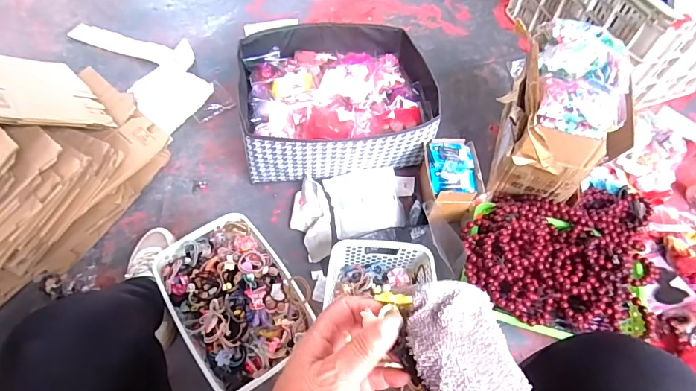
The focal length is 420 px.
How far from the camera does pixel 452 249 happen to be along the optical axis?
2.719ft

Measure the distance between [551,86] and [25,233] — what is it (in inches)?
39.26

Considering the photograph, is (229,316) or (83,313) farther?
(229,316)

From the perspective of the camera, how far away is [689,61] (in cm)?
105.4

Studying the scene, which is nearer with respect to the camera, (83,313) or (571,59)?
(83,313)

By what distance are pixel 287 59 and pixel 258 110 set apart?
0.571 ft

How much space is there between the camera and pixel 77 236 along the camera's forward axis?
839 mm

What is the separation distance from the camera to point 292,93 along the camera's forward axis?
92.1 centimetres

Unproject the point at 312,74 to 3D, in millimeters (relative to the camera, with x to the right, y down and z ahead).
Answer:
(-83, -278, 960)

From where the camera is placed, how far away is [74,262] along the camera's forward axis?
83.0cm

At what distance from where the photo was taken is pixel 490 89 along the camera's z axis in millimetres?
1172

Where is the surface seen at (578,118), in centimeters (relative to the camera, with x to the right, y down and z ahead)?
(41.0, -13.8, 74.5)

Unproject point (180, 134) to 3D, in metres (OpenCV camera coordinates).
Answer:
(-0.417, -0.152, 1.032)

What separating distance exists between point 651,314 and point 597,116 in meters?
0.394

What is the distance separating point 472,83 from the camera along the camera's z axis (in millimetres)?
1187

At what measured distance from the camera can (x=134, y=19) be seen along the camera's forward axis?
1259mm

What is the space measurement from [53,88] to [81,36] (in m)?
0.376

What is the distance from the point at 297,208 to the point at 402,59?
0.457m

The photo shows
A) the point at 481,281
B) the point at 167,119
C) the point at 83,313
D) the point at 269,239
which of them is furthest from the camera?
the point at 167,119

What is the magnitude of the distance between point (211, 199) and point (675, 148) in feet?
3.652

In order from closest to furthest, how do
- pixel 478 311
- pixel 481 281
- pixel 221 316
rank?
pixel 478 311, pixel 221 316, pixel 481 281

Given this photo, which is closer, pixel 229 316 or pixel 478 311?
pixel 478 311

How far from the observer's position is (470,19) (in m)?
1.344
